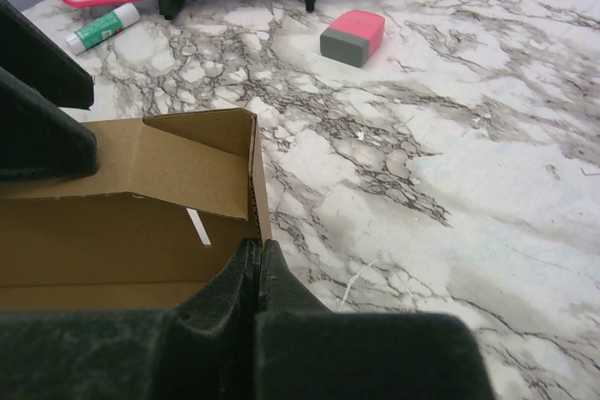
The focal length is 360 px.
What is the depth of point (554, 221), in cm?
21.7
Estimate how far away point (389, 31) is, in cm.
33.7
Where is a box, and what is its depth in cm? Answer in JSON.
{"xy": [87, 242], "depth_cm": 17.4}
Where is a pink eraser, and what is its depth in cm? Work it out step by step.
Location: (350, 41)
Edge pixels: (327, 28), (380, 44)
Apparent size = sqrt((380 - 327)^2 + (44 - 28)^2) = 55 px
Real size ≈ 4.8 cm
Distance = focal length * real size / apparent size = 360 * 4.8 / 55 = 31.4 cm
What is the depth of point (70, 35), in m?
0.373
